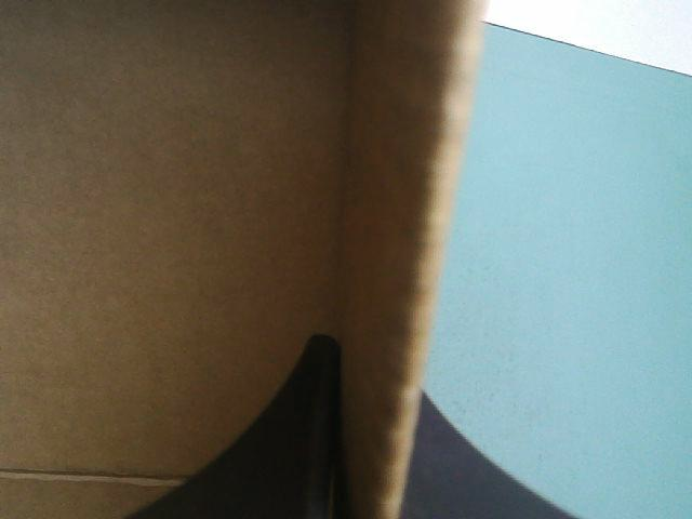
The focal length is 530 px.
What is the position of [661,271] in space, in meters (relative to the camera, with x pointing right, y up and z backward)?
(0.277, -0.033, -0.473)

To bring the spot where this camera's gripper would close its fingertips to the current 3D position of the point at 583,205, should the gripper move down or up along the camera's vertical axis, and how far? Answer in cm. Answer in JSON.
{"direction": "up", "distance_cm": 5.7}

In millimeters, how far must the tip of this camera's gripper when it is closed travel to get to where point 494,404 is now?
315

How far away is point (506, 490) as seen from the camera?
0.216 ft

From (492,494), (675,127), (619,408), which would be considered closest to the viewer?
(492,494)

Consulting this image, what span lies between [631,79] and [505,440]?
0.379 m

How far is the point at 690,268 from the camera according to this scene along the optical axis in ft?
1.577

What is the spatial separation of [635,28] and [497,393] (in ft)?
1.314

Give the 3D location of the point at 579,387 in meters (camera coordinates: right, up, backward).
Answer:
(0.183, -0.120, -0.421)

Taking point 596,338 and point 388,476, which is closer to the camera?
point 388,476

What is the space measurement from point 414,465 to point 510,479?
1.2 centimetres

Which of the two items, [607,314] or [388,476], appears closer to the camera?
[388,476]

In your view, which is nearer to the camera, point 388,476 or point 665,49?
point 388,476

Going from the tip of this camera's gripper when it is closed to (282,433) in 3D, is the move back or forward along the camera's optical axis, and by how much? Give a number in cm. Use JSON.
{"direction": "back", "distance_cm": 4.3}

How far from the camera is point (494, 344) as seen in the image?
41.7 centimetres

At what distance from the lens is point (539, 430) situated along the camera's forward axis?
1.321 feet

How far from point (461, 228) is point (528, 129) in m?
0.126

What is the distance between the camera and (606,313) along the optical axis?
0.448 meters

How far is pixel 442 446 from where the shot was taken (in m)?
0.077

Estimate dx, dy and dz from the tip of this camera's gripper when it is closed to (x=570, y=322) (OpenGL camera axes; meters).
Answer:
(0.182, -0.040, -0.315)

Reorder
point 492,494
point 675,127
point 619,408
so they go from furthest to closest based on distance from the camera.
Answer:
point 675,127, point 619,408, point 492,494

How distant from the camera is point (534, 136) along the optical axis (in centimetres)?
49.1

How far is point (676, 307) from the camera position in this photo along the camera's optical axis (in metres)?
0.464

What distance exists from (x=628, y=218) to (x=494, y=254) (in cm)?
14.0

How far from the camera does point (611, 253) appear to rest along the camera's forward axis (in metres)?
0.467

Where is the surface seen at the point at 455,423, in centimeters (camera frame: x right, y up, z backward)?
(8.1, -13.8, -39.1)

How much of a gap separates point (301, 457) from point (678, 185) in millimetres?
546
